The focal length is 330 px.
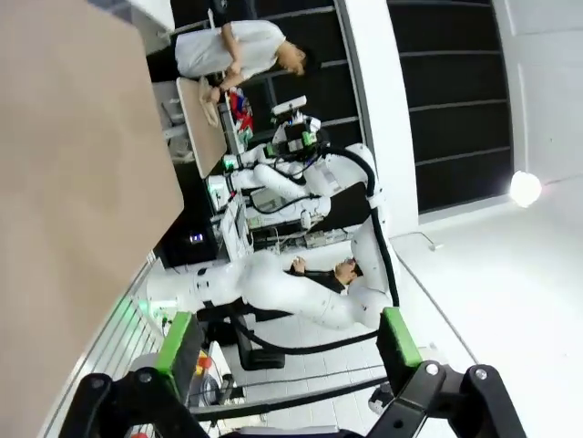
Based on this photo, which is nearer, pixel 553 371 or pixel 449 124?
pixel 553 371

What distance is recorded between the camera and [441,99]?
4.26 m

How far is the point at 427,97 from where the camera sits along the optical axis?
4.24 m

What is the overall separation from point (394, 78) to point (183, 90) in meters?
3.41

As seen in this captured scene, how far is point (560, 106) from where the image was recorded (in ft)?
10.72

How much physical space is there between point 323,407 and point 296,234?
2696mm

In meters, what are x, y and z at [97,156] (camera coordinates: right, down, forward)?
(-0.355, -0.127, 0.525)

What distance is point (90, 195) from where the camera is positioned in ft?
1.59

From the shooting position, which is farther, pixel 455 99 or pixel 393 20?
pixel 455 99

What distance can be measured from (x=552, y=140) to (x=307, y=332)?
443.1cm

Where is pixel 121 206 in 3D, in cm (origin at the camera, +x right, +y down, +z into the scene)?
(-33.3, -3.8, 59.3)

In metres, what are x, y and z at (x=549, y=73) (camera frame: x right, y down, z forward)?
(3.701, -2.166, 3.257)

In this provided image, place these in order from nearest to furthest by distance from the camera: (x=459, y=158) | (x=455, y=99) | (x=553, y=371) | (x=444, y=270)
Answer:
(x=553, y=371), (x=444, y=270), (x=455, y=99), (x=459, y=158)

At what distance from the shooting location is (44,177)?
1.193ft

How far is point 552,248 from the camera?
11.031 ft

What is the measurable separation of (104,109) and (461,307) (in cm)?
349.5

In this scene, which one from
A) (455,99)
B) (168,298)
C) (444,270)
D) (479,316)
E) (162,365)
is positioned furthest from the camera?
(455,99)

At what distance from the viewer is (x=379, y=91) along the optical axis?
414.4cm

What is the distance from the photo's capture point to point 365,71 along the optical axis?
4037 millimetres

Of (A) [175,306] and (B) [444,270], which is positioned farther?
(B) [444,270]

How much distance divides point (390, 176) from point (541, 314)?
9.201ft

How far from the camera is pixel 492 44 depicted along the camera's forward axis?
393.6cm

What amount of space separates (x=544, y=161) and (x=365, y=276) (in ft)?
16.40
